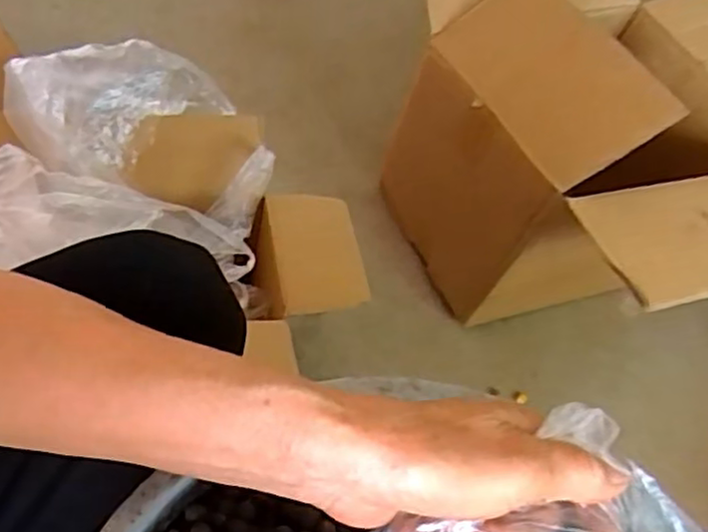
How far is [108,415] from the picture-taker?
0.866ft

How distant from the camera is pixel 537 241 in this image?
722mm

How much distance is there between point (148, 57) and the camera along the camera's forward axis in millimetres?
649

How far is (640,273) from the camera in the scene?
0.629m

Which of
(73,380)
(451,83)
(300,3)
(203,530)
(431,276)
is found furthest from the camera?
(300,3)

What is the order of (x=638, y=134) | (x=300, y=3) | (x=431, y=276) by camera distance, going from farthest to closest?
1. (x=300, y=3)
2. (x=431, y=276)
3. (x=638, y=134)

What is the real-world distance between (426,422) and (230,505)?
0.613ft

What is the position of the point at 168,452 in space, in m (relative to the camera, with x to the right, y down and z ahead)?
(-0.078, 0.078, 0.271)

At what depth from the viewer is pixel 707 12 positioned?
846 mm

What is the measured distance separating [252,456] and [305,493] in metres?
0.026

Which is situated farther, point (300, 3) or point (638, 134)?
point (300, 3)

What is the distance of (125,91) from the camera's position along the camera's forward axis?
638 mm

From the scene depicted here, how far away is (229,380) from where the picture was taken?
26.7 cm

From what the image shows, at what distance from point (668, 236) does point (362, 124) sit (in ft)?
1.510

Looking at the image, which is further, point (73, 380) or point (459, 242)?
point (459, 242)

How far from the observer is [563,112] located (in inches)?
27.64

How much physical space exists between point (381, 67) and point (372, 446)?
2.961ft

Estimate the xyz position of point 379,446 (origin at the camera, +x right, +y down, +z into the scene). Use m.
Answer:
(0.008, 0.068, 0.261)

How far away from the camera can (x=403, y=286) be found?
34.72 inches

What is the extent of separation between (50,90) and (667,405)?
78.3 cm

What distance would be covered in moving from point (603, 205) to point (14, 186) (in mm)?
523

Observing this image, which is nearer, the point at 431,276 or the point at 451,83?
the point at 451,83

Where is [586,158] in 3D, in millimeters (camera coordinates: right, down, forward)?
(205, -98, 692)
